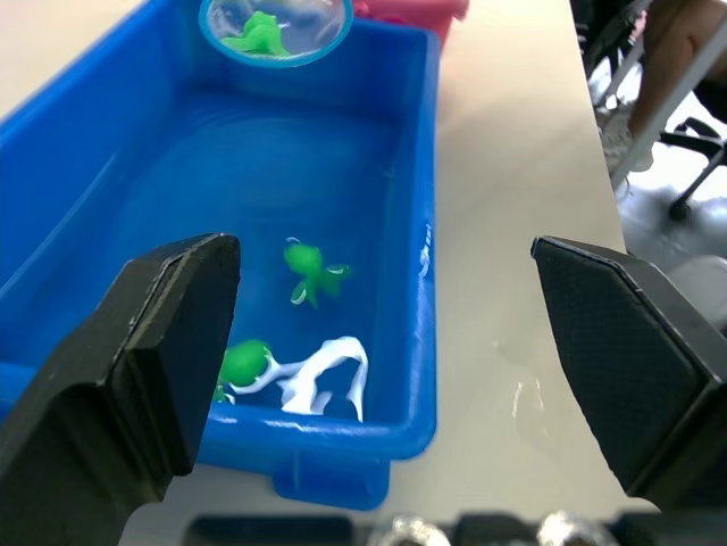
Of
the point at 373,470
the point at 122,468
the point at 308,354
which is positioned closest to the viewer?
the point at 122,468

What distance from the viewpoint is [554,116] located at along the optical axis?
1.393 ft

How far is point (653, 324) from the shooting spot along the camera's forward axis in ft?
0.20

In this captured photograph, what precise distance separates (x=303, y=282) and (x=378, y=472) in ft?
0.33

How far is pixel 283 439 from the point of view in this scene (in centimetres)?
13.1

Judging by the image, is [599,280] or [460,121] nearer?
[599,280]

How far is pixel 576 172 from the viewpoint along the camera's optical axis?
372 mm

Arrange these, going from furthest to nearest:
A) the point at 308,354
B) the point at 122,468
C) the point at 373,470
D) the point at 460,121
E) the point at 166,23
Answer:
1. the point at 460,121
2. the point at 166,23
3. the point at 308,354
4. the point at 373,470
5. the point at 122,468

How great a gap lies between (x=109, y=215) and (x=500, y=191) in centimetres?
26.2

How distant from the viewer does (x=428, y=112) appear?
24.1 centimetres

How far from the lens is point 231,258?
9.4 centimetres

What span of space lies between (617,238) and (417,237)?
0.714 ft

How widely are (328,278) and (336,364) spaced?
0.05 m

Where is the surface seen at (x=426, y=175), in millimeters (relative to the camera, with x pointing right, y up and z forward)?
(30, 43, 209)

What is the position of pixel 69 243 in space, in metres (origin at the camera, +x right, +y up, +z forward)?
(-0.153, 0.013, 0.232)

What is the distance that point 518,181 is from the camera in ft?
1.15

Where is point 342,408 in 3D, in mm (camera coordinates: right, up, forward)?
(-9, -61, 195)

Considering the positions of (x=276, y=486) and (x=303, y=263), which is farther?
(x=303, y=263)

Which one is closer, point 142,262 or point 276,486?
point 142,262

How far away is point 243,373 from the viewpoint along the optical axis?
192 mm

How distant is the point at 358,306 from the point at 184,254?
15.9 cm

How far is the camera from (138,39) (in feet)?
0.89

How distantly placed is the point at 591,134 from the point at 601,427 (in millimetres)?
407
